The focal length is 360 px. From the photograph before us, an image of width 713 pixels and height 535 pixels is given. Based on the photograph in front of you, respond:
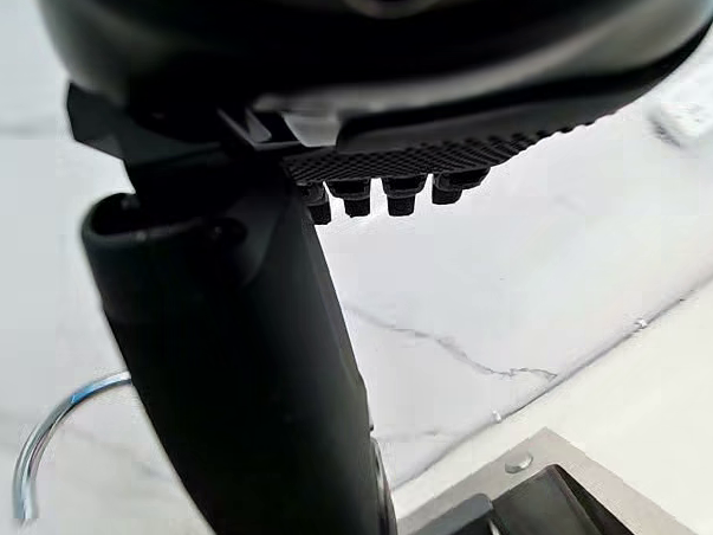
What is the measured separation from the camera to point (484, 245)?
0.506 meters

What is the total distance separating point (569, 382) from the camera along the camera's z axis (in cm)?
46.3

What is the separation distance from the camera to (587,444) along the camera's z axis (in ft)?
1.104

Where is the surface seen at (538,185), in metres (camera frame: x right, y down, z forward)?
(0.262, -0.118, 0.511)

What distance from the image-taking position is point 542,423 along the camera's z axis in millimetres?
426

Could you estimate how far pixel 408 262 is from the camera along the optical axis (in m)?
0.514

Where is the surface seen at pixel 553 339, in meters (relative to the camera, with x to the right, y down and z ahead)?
(0.267, 0.097, 0.474)

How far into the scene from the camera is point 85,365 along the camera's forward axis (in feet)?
1.775

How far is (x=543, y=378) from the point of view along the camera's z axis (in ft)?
1.533

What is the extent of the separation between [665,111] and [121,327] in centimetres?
67.0

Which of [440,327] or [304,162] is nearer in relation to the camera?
[304,162]

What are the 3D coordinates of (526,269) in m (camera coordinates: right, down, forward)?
(0.238, 0.003, 0.493)

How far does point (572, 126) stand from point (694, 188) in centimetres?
61.6

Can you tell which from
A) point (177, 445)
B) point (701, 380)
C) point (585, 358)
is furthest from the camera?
point (585, 358)

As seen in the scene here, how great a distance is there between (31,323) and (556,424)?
0.755 meters

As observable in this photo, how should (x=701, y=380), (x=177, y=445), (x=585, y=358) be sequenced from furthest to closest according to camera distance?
(x=585, y=358), (x=701, y=380), (x=177, y=445)

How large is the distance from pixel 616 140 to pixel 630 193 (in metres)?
0.081

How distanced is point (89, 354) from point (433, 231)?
0.545 m

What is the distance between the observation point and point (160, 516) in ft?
1.635

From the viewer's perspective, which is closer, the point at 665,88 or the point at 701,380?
the point at 701,380

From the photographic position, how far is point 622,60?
0.045 metres

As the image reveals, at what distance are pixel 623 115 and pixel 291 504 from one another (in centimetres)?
65.7
